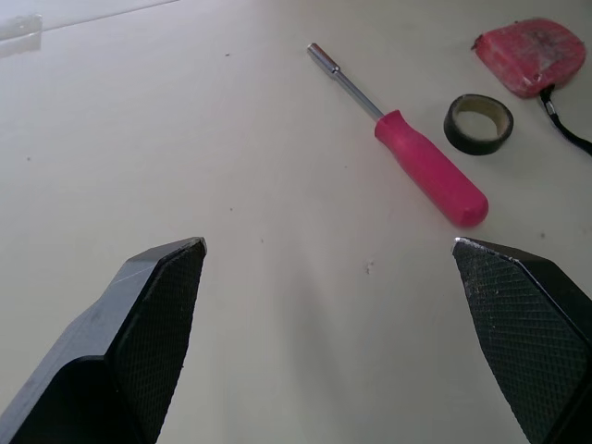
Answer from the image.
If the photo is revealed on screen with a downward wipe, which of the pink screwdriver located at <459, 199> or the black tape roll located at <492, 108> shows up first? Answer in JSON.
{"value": "the black tape roll"}
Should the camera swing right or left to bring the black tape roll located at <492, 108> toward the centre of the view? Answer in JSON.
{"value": "right"}
